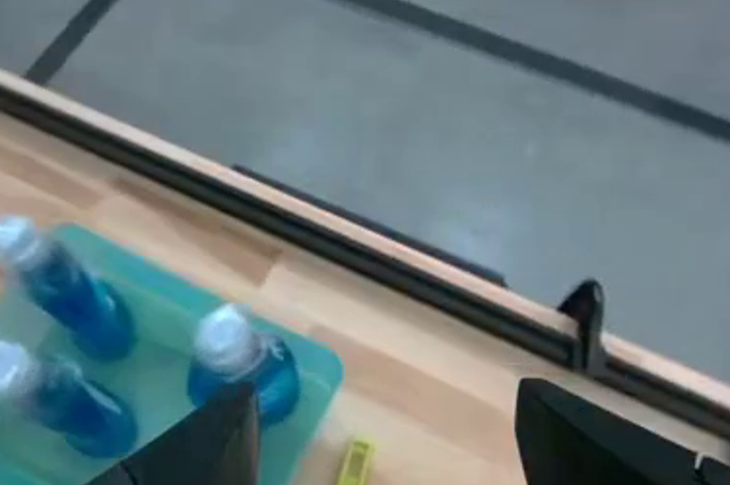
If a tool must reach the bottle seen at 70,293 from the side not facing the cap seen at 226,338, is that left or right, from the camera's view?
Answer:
Left.
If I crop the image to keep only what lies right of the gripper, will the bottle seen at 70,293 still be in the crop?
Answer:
No.
